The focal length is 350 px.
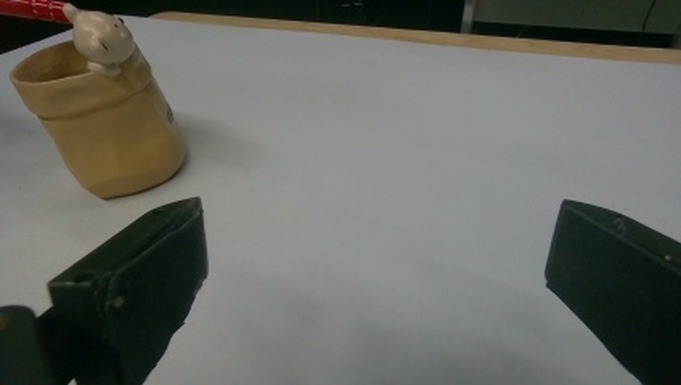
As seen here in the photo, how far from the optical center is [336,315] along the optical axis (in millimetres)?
155

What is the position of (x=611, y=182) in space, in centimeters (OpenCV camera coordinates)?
(15.8, -0.6, 20.2)

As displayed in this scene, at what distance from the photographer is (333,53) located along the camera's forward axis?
37.8cm

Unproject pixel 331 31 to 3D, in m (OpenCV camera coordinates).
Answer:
(-0.012, -0.229, 0.494)

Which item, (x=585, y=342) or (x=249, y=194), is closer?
(x=585, y=342)

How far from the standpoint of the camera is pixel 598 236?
0.230ft

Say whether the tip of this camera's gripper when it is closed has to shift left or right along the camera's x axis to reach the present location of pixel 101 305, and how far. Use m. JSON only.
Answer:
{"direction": "left", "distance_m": 0.047}

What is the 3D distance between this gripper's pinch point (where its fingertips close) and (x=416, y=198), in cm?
10.0

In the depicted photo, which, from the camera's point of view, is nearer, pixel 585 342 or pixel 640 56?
pixel 585 342

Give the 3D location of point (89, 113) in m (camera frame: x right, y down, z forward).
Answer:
(-0.137, -0.043, 0.189)

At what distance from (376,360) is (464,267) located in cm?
6.2

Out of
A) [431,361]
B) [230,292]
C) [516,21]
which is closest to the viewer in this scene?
[431,361]

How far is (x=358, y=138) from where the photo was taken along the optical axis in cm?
25.4

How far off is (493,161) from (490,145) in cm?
1.8

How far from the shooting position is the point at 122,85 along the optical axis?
191 millimetres

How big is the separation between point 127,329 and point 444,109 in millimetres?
261

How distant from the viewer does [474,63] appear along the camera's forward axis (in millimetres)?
335

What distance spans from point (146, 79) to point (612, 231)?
22.8 cm

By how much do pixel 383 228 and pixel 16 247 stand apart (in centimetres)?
21.1

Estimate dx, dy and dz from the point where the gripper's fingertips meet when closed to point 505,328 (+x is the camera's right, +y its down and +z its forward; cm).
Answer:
(6.0, 5.0, 3.2)

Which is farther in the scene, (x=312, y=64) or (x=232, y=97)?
(x=312, y=64)

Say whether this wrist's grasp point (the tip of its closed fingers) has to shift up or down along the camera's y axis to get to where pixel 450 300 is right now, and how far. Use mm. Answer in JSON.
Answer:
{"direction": "down", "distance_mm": 42}

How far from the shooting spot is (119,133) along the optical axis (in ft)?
0.663

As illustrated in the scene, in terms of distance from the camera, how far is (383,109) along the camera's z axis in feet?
0.926

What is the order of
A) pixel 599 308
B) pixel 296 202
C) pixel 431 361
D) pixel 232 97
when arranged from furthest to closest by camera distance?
1. pixel 232 97
2. pixel 296 202
3. pixel 431 361
4. pixel 599 308

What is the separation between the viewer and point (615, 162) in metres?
0.214

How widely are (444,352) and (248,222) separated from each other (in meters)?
0.122
